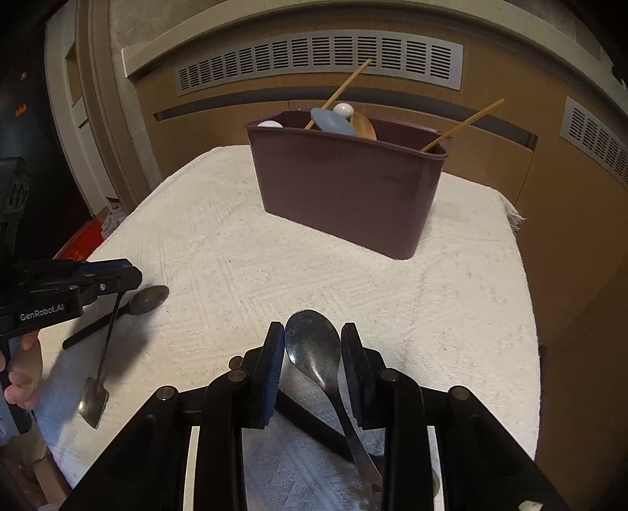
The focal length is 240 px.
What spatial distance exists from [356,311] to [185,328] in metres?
0.140

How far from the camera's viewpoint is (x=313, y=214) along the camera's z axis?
0.234 m

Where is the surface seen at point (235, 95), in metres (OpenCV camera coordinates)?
(-0.159, -0.353, 0.390)

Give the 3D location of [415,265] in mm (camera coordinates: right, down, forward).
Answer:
(95, -1, 208)

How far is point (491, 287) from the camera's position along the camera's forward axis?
184 millimetres

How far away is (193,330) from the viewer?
0.175m

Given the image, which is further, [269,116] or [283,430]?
[269,116]

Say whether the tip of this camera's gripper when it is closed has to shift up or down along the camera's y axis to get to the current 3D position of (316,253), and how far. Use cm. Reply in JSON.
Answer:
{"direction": "up", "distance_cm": 4.9}

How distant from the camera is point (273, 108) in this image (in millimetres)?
386

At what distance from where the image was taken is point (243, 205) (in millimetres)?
287

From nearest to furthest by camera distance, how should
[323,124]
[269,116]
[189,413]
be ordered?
1. [189,413]
2. [323,124]
3. [269,116]

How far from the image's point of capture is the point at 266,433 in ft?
0.403

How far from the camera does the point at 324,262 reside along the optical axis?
217 mm

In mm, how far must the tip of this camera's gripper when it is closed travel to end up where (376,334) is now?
60

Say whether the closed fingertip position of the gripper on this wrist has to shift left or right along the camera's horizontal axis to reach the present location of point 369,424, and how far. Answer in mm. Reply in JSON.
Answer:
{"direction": "right", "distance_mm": 17}

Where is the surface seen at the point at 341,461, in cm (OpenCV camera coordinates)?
(1.7, 11.5, 10.9)

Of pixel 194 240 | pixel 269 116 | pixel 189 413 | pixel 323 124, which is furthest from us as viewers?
pixel 194 240

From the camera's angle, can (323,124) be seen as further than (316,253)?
No

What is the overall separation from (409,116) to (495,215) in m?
0.201

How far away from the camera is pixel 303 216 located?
246 millimetres

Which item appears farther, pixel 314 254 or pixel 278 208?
pixel 278 208

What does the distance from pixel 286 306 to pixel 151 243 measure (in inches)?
7.97

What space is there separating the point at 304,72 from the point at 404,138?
0.256 m

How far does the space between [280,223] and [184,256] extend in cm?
11.1

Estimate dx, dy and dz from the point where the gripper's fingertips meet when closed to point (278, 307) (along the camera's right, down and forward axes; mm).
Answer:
(-28, -5, 58)

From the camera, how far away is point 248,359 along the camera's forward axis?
95 mm

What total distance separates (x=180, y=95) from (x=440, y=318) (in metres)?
0.665
